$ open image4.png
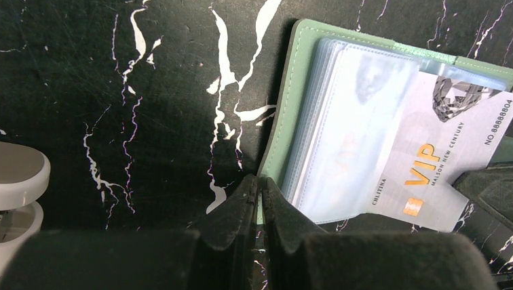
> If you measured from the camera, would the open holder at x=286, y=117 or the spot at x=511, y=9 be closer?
The open holder at x=286, y=117 is closer.
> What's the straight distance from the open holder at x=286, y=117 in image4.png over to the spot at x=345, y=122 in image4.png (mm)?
Roughly 28 millimetres in a straight line.
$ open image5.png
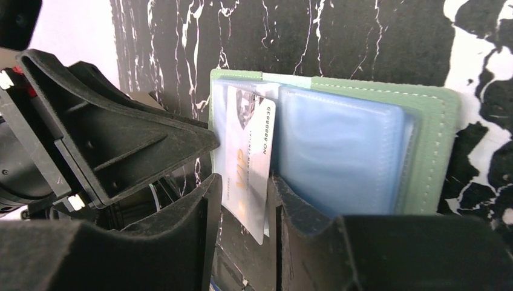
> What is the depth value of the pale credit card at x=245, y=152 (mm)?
Estimated at 159 millimetres.
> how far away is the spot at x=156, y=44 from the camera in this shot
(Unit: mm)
The spot at x=156, y=44 sits about 303 millimetres away.
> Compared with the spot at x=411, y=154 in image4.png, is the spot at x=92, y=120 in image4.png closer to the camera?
yes
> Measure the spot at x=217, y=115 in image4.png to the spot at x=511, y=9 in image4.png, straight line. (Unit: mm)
That's roughly 180 millimetres.
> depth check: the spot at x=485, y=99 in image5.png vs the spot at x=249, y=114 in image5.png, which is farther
That would be the spot at x=249, y=114 in image5.png.
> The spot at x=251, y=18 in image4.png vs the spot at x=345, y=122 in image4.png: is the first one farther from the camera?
no
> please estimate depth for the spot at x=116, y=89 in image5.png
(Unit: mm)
The spot at x=116, y=89 in image5.png sits about 204 millimetres away.
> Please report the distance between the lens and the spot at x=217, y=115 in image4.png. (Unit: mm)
The camera is 129 millimetres from the spot at x=217, y=115 in image4.png.
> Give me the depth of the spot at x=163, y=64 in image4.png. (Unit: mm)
The depth is 113 millimetres.
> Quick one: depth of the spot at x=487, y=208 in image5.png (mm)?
Its depth is about 79 millimetres.
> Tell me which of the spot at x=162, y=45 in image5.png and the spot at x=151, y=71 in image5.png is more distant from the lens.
Farther: the spot at x=151, y=71 in image5.png
